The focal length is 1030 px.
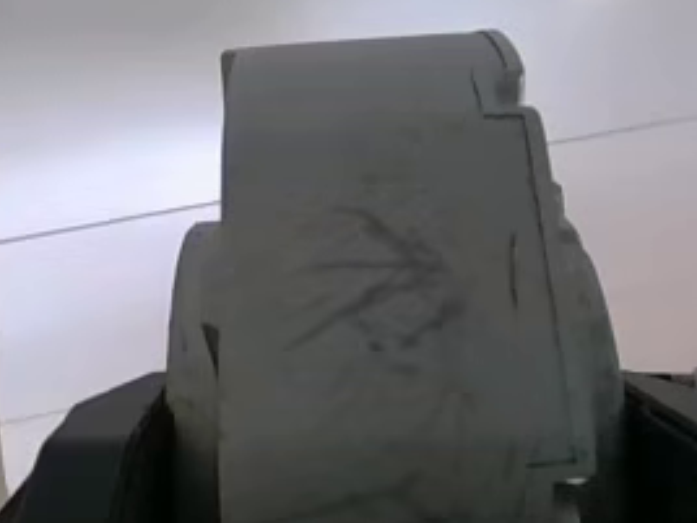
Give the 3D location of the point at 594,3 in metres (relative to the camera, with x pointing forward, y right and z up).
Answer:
(0.929, 0.214, 0.226)

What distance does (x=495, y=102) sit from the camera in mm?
104

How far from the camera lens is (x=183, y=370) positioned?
0.09m

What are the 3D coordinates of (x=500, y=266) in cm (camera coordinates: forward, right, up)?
(9.0, 1.3, -0.1)

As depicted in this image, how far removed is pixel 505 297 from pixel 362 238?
1.3cm

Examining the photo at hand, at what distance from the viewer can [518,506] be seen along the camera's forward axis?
0.08m

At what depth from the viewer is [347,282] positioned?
88 millimetres

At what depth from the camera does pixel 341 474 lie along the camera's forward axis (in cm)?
8.0

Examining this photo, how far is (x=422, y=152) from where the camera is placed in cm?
9.8

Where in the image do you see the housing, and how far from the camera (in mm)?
(394, 469), 80 mm

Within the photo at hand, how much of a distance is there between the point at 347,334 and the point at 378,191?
1.6 centimetres

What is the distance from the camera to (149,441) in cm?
8.7

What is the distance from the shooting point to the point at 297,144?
98 millimetres

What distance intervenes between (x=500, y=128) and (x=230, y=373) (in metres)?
0.04
